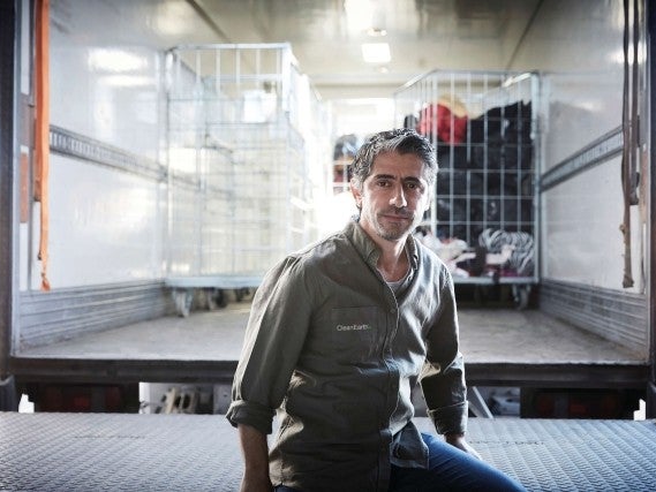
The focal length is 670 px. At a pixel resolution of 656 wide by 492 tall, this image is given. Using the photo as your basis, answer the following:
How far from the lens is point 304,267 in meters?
1.83

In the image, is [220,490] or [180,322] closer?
[220,490]

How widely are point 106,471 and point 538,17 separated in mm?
6088

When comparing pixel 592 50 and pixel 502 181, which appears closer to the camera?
pixel 592 50

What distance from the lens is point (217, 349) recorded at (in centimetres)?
356

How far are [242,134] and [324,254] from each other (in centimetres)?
519

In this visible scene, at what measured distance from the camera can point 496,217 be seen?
642 centimetres

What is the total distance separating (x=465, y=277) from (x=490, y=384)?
128 inches

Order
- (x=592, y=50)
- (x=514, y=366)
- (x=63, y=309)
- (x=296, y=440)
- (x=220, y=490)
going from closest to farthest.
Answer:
(x=296, y=440) < (x=220, y=490) < (x=514, y=366) < (x=63, y=309) < (x=592, y=50)

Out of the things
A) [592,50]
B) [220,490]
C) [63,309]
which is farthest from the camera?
[592,50]

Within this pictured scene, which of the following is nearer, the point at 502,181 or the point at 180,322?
the point at 180,322

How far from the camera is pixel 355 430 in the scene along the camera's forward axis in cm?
183

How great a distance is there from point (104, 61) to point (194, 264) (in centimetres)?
220

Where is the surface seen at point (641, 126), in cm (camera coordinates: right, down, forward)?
(145, -56, 310)

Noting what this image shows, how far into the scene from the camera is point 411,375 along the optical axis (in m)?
1.99

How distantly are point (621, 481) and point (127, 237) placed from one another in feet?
12.8

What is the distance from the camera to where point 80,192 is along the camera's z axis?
4.27m

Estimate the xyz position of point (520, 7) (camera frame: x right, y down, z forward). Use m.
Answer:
(1.91, -2.36, 6.61)

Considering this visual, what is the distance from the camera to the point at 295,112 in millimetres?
6150

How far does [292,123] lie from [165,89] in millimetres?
1197

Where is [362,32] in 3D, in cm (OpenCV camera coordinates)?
(38, -235, 733)

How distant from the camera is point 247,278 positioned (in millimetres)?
5585

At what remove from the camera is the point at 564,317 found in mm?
5339
